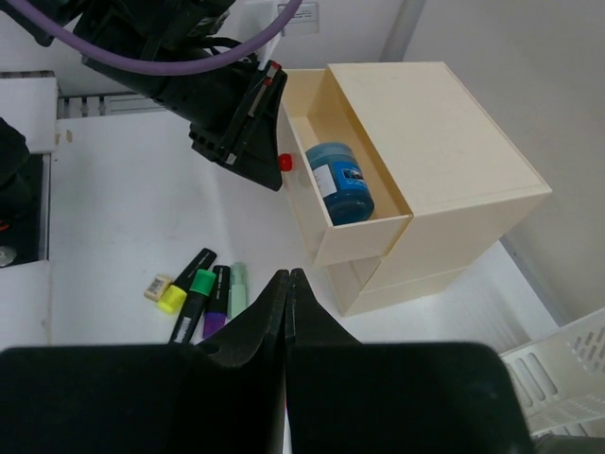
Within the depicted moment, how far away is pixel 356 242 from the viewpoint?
0.33 metres

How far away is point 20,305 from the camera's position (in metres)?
0.45

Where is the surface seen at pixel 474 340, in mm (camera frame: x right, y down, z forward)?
(245, 160, 536)

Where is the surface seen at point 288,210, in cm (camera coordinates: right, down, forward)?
(-2.6, -3.1, 61.0)

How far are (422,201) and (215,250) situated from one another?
32.0 cm

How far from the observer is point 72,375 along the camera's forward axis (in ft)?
0.11

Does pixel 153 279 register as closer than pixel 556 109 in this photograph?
Yes

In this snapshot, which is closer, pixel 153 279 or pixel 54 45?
pixel 153 279

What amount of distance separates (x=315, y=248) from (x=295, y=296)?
8.73 inches

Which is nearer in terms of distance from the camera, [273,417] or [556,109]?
[273,417]

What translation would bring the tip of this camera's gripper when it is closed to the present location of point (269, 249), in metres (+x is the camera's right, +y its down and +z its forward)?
(-0.047, 0.010, 0.414)

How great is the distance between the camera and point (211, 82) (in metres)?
0.29

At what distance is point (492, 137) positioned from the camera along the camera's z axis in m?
0.41

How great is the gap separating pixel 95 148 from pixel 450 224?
56.6cm

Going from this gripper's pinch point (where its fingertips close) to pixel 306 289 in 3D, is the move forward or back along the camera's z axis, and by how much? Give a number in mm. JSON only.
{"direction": "back", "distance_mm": 29}

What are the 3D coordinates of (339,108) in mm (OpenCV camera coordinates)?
(40, -139, 428)

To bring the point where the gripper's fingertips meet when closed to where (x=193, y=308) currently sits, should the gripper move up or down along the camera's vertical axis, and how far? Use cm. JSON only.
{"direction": "down", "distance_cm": 8.1}

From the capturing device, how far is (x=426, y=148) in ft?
1.25

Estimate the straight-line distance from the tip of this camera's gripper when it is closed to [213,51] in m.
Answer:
0.21

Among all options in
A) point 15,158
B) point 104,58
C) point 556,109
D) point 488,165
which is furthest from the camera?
point 556,109

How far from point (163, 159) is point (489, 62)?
0.58 metres

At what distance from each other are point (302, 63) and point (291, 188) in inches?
24.60

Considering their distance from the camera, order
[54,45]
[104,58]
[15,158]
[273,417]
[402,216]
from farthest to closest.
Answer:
[54,45] → [15,158] → [402,216] → [104,58] → [273,417]

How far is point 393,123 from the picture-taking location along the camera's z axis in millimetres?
397

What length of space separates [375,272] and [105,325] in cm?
33.6

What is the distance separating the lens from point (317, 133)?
1.605 ft

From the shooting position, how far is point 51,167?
1.893 feet
